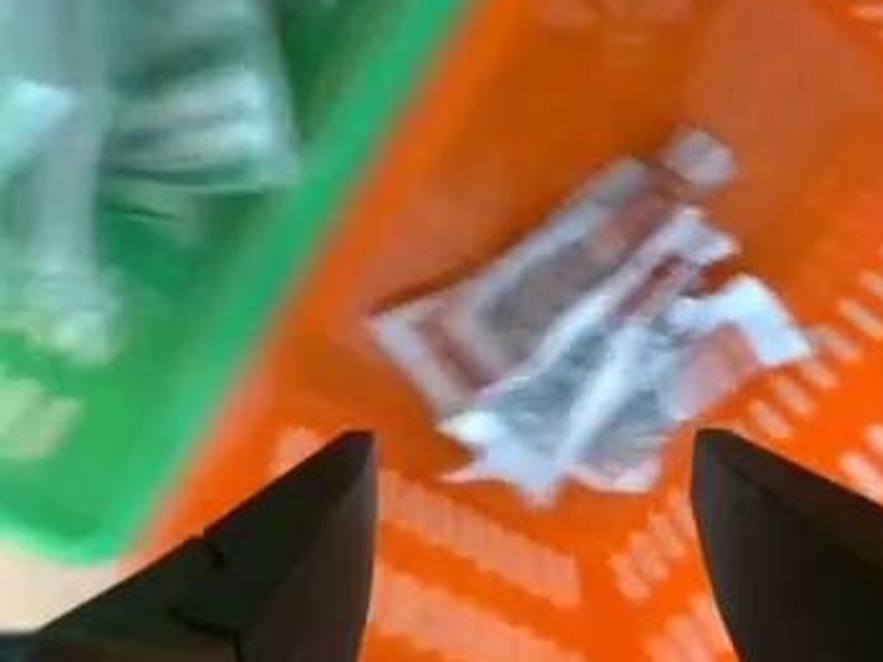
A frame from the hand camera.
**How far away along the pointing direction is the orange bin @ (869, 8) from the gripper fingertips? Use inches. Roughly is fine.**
Estimated 2 in.

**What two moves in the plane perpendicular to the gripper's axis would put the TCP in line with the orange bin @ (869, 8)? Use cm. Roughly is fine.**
Move 6 cm right and 6 cm up.

